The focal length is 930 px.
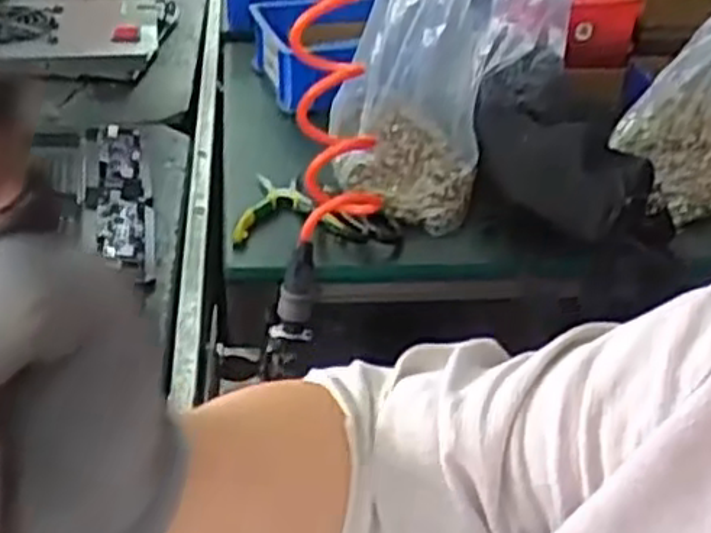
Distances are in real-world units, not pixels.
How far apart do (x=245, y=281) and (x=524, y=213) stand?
285 mm

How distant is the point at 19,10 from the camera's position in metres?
0.776

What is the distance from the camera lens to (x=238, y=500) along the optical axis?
30.8cm

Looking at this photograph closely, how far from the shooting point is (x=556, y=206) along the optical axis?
93.8cm

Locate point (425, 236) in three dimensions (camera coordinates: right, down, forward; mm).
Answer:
(68, -28, 957)

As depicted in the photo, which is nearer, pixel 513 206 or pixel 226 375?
pixel 226 375

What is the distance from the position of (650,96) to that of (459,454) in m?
0.814

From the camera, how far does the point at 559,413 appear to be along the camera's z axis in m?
0.332

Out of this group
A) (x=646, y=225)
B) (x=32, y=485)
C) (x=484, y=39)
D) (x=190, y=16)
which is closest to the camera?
(x=32, y=485)

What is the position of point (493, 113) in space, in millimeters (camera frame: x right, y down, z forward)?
(145, -162, 1047)

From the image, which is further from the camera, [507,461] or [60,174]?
[60,174]

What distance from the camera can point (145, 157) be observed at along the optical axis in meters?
1.033

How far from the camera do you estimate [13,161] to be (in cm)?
18.3

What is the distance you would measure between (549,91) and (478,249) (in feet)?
0.967

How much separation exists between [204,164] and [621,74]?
573 mm

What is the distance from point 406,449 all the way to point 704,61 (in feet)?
2.432

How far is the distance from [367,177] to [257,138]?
20.3 centimetres

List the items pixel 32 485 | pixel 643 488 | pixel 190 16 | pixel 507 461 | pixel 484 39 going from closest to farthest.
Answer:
pixel 32 485 → pixel 643 488 → pixel 507 461 → pixel 484 39 → pixel 190 16

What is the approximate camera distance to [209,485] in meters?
0.286

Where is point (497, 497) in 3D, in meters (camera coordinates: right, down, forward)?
(0.051, 0.083, 0.335)

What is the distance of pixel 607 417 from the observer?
1.042 feet

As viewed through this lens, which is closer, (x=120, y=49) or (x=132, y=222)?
(x=120, y=49)

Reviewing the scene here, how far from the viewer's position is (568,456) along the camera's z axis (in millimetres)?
324
